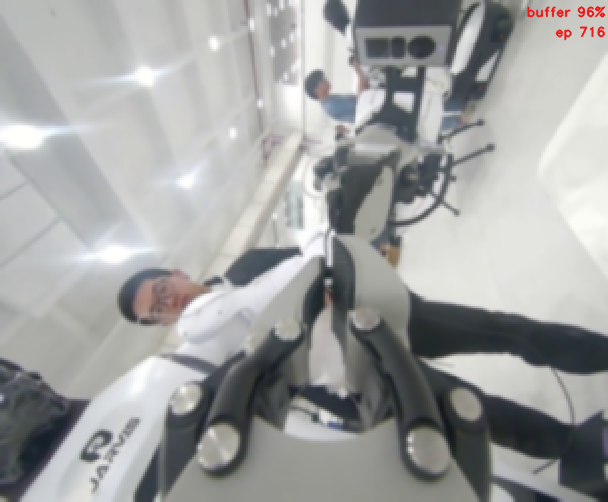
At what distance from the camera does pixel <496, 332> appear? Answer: The camera is 0.84 m from pixel <496, 332>.
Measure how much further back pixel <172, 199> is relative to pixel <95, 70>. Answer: 1.15 m more distance.
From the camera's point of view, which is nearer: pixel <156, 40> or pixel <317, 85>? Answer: It's pixel <317, 85>.
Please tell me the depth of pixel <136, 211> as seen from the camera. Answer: The depth is 3.99 m.
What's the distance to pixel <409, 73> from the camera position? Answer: Approximately 0.24 m.
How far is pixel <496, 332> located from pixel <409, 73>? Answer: It's about 0.91 m.
